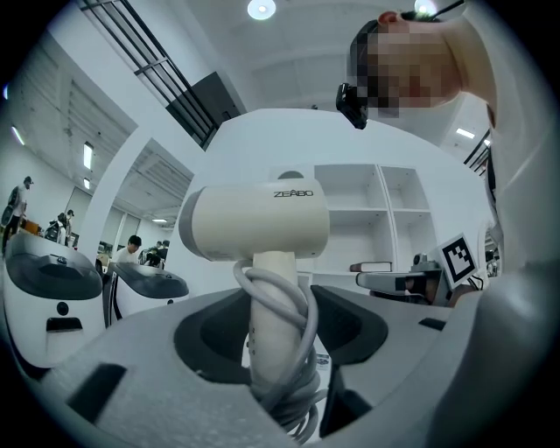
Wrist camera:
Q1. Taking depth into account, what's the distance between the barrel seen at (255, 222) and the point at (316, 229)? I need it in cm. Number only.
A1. 4.4

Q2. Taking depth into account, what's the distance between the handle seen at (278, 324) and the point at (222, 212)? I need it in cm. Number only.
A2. 8.6

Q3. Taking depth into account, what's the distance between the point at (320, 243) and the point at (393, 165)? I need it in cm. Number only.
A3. 95.6

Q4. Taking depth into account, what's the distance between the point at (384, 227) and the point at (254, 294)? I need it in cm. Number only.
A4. 78.2

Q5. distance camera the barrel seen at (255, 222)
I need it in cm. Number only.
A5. 9.0

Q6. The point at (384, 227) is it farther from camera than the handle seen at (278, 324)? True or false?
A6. True.

